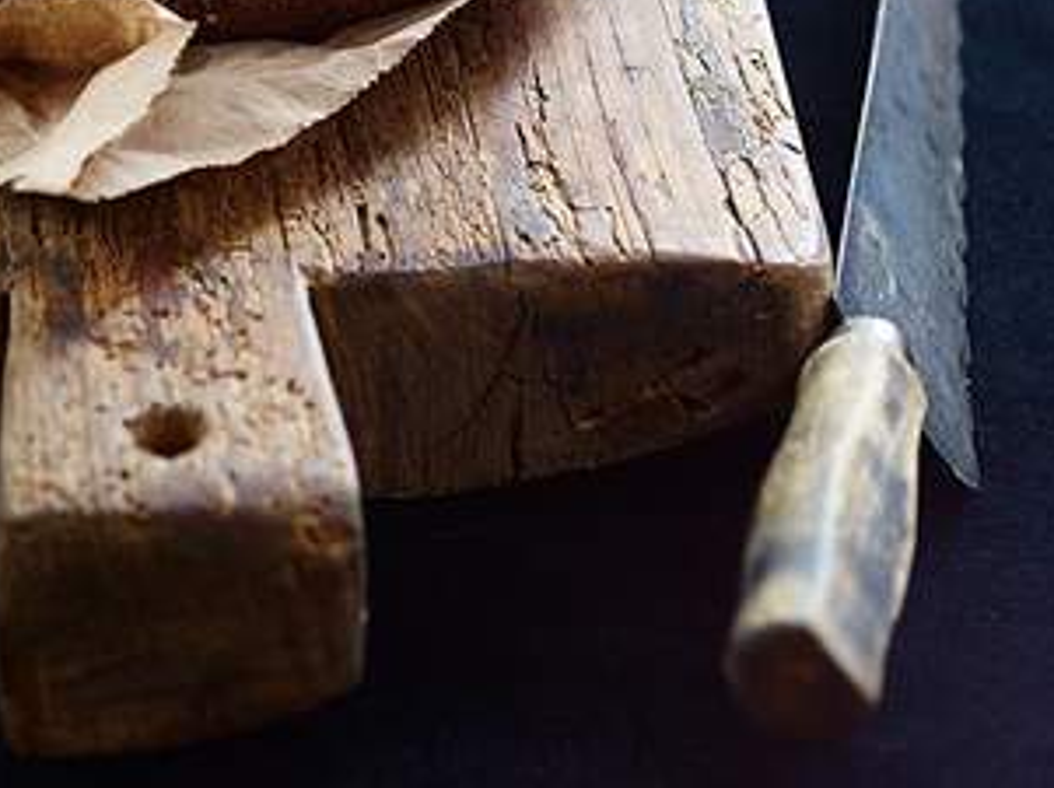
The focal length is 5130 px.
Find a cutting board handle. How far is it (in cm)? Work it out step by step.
Pixel: (166, 506)
Edge pixels: (159, 744), (180, 239)
Size in pixels = √((180 − 159)² + (744 − 239)²) = 505 px
Physical size ≈ 10.1 cm
Depth = focal length × physical size ÷ size in pixels = 5130 × 10.1 ÷ 505 = 102.6 cm
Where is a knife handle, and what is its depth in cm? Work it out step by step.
Pixel: (831, 537)
Edge pixels: (789, 733), (877, 320)
Size in pixels = √((877 − 789)² + (733 − 320)²) = 422 px
Physical size ≈ 8.1 cm
Depth = focal length × physical size ÷ size in pixels = 5130 × 8.1 ÷ 422 = 98.5 cm
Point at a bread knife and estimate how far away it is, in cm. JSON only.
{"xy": [873, 355], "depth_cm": 105.0}
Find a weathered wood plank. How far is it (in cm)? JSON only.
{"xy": [187, 309], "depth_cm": 106.2}
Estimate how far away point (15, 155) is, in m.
1.089
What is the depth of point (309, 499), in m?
1.012
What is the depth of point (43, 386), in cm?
104.2
